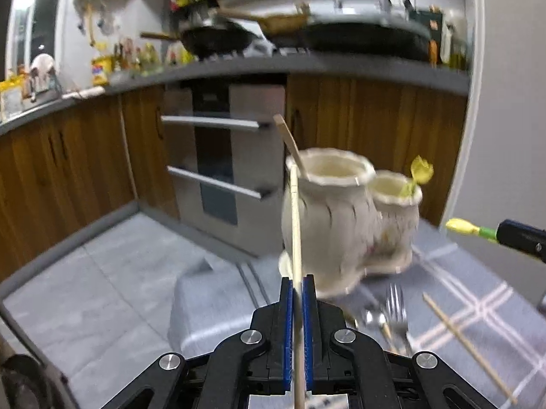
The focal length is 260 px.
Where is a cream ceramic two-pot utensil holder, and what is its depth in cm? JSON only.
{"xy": [340, 221], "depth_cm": 23.4}
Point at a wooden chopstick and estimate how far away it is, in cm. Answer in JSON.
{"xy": [442, 315], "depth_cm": 27.2}
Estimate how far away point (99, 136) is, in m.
1.022
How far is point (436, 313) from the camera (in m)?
0.279
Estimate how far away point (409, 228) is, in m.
0.284
